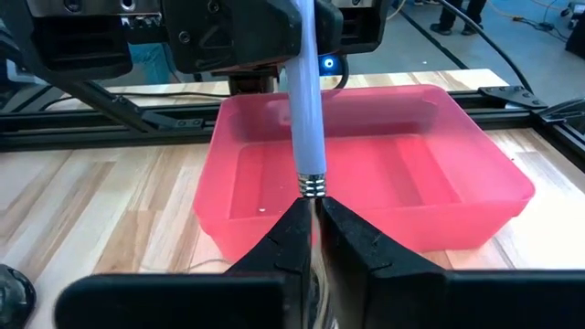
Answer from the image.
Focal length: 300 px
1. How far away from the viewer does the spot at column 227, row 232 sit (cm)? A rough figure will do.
around 21 cm
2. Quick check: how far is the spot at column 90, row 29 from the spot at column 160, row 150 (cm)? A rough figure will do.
around 27 cm
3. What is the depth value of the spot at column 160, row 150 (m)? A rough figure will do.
around 0.38 m
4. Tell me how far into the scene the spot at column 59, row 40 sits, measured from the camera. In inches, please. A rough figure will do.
around 5 in
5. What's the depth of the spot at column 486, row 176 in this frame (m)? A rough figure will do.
around 0.26 m
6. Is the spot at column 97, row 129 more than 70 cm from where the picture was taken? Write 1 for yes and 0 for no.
0
